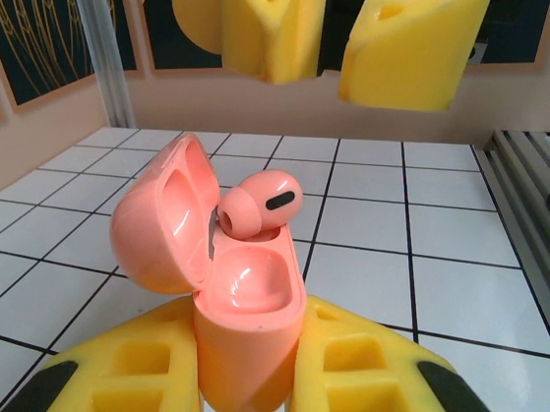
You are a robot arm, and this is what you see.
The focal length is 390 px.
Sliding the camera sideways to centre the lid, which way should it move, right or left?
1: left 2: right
1
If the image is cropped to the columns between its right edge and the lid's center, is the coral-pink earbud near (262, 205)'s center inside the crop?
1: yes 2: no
1
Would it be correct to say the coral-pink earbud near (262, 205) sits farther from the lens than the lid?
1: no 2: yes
2
